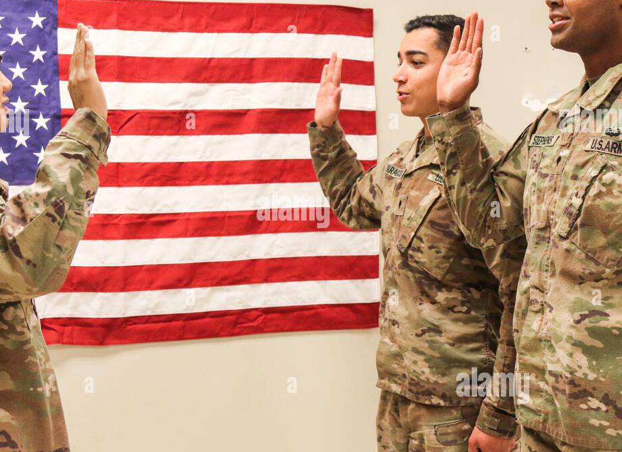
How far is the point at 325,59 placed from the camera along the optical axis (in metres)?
2.87

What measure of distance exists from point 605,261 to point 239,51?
5.72ft

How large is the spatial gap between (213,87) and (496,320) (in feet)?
4.54

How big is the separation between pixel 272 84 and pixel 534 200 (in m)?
1.43

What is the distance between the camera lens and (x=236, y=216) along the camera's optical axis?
2.79m

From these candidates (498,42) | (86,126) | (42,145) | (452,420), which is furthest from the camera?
(498,42)

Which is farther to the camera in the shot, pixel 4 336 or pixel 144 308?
pixel 144 308

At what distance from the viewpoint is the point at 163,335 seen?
2.73 metres

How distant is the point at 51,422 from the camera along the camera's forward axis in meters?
1.53

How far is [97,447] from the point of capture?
267 centimetres

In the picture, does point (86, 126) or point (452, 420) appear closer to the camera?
point (86, 126)

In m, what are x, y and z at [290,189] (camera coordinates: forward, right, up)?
(2.84, -0.08, 0.14)

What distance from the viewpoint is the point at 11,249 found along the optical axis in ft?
4.40

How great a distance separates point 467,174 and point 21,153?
1601 mm

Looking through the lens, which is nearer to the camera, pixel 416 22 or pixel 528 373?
pixel 528 373

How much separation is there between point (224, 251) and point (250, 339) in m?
0.36

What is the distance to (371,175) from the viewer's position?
2.38 m

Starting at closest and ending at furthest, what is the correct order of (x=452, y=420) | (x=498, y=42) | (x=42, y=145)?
1. (x=452, y=420)
2. (x=42, y=145)
3. (x=498, y=42)

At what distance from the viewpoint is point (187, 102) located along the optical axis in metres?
2.75

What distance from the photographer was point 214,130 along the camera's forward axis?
9.09ft

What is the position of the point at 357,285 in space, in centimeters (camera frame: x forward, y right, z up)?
(292, 18, -24)

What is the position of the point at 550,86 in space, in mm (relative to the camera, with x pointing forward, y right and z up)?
(3132, 1007, 584)

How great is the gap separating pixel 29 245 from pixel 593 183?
3.63ft
